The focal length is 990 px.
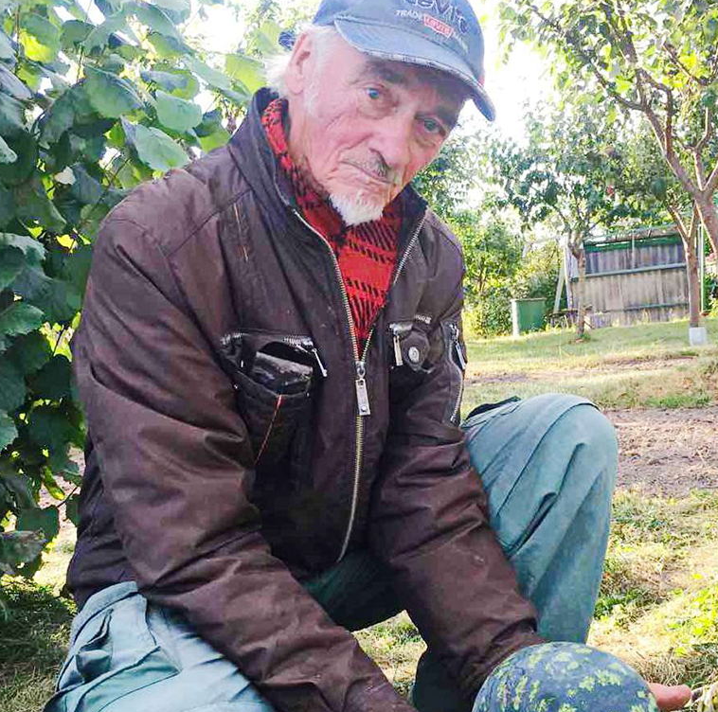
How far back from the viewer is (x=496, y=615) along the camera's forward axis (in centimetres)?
199

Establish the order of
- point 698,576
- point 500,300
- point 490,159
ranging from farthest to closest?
point 500,300 > point 490,159 > point 698,576

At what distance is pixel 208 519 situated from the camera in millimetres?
1755

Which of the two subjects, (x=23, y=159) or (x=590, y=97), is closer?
(x=23, y=159)

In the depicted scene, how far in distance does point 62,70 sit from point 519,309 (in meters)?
21.0

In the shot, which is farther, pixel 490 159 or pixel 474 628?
pixel 490 159

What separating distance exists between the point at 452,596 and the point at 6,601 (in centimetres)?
183

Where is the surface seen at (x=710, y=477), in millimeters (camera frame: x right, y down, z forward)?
(1762, 612, 5023)

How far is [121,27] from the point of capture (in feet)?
8.12

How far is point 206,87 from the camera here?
3.09m

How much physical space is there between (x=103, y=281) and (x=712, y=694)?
4.97 feet

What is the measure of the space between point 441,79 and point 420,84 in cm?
5

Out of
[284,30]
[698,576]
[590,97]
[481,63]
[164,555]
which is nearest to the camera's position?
[164,555]

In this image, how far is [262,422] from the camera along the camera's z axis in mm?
1964

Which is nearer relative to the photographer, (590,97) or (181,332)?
(181,332)

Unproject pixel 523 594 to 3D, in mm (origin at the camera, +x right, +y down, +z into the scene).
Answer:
(361, 524, 2175)

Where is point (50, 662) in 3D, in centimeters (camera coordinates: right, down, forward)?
(-90, 89, 282)

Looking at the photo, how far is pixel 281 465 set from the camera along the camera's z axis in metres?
2.07

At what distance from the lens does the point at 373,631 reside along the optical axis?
3.31 m

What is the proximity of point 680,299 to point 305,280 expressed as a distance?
20972 mm

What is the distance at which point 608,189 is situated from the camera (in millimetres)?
17910

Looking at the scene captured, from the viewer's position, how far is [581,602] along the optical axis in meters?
2.14

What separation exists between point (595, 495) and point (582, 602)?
23 centimetres
